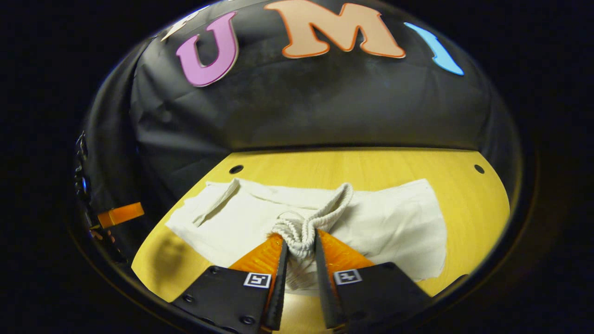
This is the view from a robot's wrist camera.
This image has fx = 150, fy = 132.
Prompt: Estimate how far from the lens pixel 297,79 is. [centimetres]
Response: approximately 37.3 centimetres

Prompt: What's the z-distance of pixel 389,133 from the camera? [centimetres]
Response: approximately 42.5 centimetres

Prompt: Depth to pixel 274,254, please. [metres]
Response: approximately 0.097 metres

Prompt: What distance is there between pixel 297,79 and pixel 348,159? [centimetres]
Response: approximately 33.0 centimetres

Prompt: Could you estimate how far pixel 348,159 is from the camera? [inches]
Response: approximately 17.7 inches

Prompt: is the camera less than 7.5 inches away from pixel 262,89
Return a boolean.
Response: false

